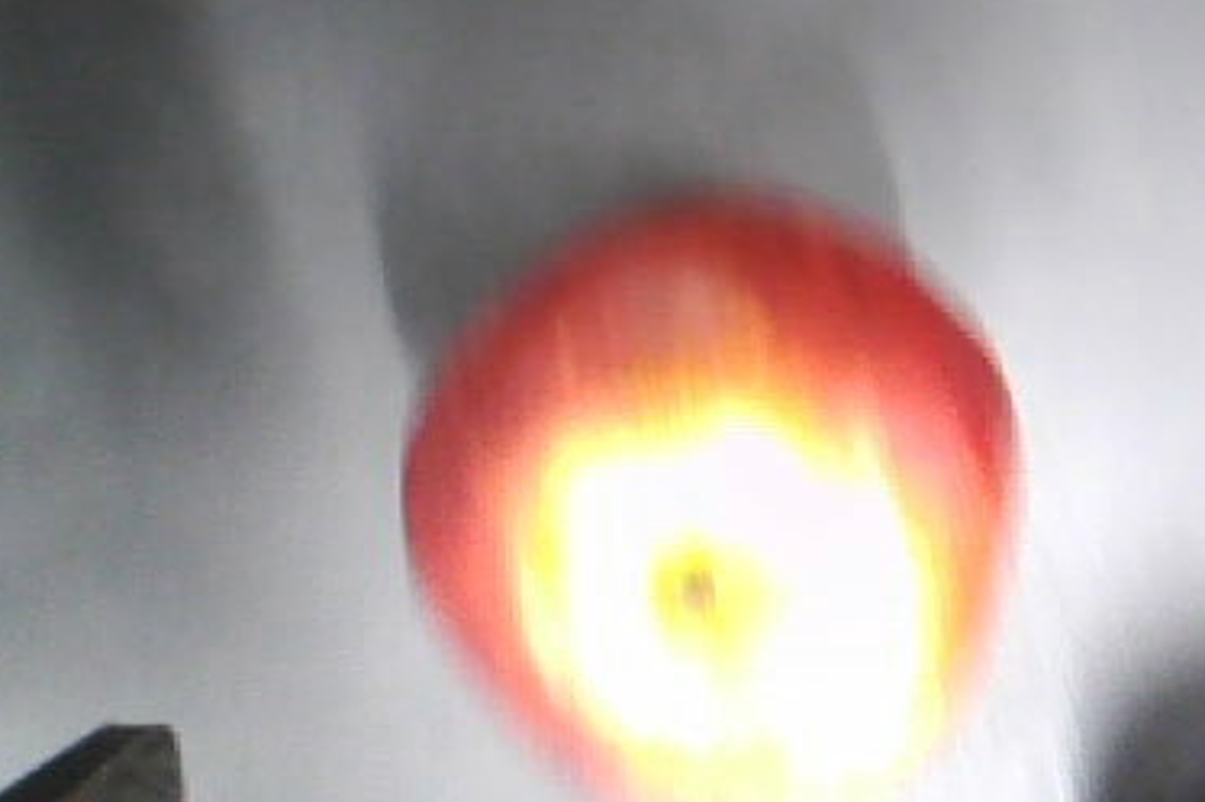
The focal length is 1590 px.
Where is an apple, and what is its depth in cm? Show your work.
Location: (707, 468)
Opposite edges: (513, 705), (950, 314)
Apparent span = sqrt((950 - 513)^2 + (705 - 314)^2) = 586 px
Actual span ≈ 6.5 cm
Depth = focal length * actual span / apparent span = 1590 * 6.5 / 586 = 17.6 cm
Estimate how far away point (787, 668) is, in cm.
17.3
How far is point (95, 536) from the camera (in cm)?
25.3
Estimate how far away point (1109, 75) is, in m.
0.24
